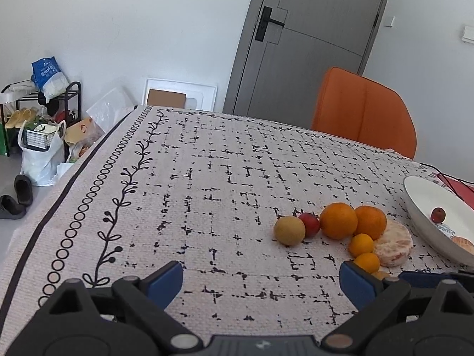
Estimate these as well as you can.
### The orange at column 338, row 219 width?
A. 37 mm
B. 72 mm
A

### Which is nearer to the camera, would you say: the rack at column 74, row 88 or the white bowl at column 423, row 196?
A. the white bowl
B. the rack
A

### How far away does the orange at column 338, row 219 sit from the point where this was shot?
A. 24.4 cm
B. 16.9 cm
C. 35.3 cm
A

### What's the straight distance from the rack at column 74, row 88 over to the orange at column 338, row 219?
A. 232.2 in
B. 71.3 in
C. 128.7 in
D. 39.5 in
B

